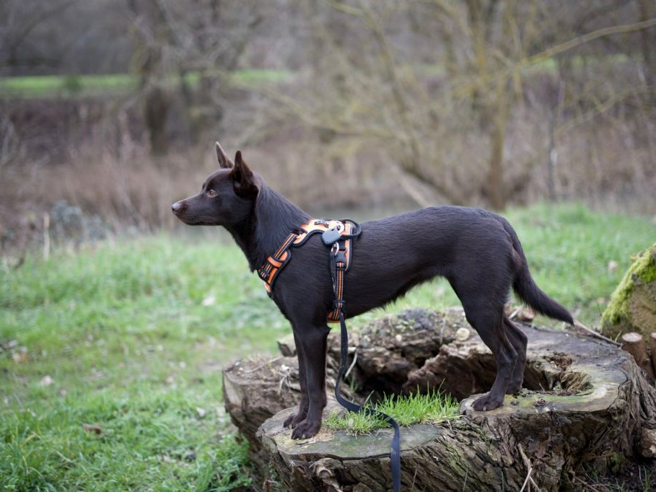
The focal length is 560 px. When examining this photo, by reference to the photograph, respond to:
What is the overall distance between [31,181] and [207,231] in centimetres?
401

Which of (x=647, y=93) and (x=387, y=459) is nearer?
(x=387, y=459)

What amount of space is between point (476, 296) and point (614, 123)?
31.7 feet

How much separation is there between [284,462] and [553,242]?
5765 millimetres

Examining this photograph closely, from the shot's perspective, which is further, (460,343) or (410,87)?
(410,87)

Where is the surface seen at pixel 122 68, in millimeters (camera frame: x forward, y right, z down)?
(27290, -9965, -8625)

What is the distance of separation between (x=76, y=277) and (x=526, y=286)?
6.59 m

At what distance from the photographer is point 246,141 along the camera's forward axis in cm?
1603

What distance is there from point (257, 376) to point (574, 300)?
12.0ft

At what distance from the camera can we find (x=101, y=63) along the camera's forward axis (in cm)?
2767

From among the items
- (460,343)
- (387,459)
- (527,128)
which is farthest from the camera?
(527,128)

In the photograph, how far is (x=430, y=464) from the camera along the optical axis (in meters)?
2.93

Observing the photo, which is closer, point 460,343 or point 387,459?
point 387,459

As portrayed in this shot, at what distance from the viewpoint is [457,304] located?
19.0 feet

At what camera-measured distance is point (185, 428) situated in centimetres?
469

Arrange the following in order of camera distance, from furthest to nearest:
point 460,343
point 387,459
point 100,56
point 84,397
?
1. point 100,56
2. point 84,397
3. point 460,343
4. point 387,459

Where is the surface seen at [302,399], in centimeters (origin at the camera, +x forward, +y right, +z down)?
(340, -15, 93)

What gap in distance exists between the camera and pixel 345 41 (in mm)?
15463

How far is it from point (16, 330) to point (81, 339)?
759mm

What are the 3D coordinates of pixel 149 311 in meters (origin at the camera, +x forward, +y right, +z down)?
(7.38, -2.34, 0.86)

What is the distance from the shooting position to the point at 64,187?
50.3 feet

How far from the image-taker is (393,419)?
306cm

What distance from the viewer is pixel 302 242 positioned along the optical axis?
3323mm
